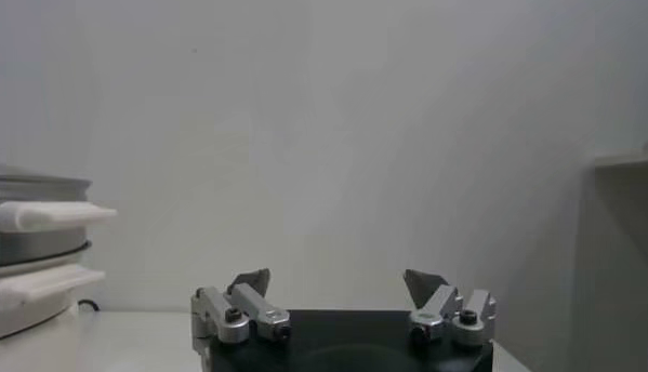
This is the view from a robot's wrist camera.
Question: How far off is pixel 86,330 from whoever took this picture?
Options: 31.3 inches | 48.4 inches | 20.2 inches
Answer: 20.2 inches

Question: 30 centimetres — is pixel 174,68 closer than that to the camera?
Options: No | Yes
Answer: No

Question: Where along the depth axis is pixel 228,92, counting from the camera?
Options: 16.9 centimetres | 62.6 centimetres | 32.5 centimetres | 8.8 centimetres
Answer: 62.6 centimetres

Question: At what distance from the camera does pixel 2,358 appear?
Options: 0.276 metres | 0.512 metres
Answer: 0.276 metres

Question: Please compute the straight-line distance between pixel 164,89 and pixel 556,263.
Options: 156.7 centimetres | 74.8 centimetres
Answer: 74.8 centimetres

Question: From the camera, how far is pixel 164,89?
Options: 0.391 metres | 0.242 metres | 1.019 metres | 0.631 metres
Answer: 0.631 metres

